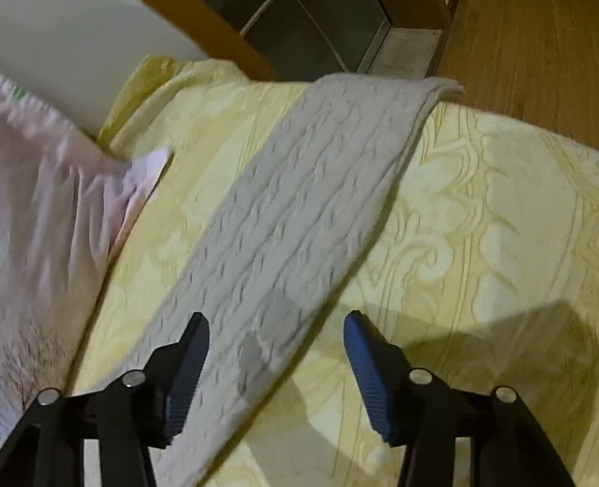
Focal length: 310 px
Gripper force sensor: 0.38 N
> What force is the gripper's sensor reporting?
The gripper's force sensor reports 0.38 N.
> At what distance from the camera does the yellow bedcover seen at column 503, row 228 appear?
0.075 meters
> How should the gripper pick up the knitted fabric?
Pinch an edge gently, without snagging it.
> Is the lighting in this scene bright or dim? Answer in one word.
Dim
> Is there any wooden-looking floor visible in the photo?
Yes, some brown wood-look floor shows at the top right.
